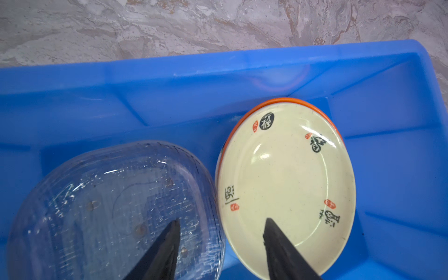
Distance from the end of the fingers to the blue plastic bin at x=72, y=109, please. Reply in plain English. Looks like 4.3 inches.
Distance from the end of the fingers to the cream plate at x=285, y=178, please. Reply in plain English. Looks like 3.7 inches.
